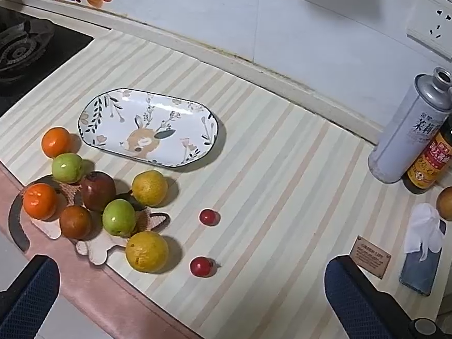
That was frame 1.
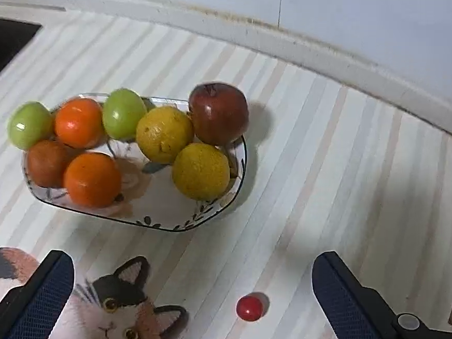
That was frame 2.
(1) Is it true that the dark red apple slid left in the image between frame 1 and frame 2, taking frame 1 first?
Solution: No.
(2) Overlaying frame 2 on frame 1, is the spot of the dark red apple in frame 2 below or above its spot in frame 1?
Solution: Above.
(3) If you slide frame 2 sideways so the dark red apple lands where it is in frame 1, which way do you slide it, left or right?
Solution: Left.
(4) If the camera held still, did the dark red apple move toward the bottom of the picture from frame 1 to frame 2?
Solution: No.
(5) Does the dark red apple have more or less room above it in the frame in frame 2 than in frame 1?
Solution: Less.
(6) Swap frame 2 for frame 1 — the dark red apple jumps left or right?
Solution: Left.
